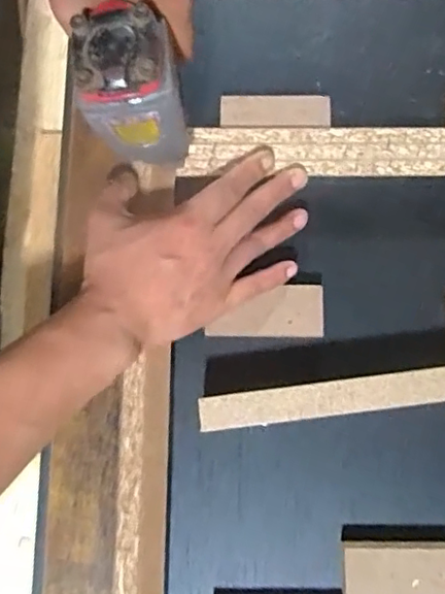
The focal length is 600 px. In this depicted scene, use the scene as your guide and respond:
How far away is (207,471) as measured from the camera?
1.348 ft

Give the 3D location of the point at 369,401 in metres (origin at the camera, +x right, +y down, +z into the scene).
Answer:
(0.092, 0.065, 0.377)

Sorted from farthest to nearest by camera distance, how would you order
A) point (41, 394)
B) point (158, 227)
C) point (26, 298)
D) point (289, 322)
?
point (26, 298), point (289, 322), point (158, 227), point (41, 394)

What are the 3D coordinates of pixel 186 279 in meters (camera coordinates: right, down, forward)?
(-0.022, -0.012, 0.372)

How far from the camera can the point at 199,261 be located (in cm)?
37.3

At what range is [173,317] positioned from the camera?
0.375 m

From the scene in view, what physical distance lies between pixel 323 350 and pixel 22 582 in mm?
259

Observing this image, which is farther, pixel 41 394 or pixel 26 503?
pixel 26 503

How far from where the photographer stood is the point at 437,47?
1.458 feet

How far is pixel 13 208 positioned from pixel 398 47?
12.58 inches

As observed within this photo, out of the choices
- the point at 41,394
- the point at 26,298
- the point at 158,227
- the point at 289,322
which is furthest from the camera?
the point at 26,298

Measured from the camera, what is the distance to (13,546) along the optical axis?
422 millimetres

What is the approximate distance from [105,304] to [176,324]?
1.99 inches

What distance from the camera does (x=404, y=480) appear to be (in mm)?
406

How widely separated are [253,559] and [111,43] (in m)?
0.323

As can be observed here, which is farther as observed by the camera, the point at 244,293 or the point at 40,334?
the point at 244,293

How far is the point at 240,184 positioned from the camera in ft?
1.290

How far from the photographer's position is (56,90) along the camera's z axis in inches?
18.73

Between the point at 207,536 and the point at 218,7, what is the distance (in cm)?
38.7

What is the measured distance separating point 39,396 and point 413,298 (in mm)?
261

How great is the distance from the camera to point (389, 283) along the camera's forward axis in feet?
1.401

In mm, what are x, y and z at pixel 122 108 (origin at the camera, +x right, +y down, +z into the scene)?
(-49, -93, 291)

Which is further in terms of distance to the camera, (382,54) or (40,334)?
(382,54)
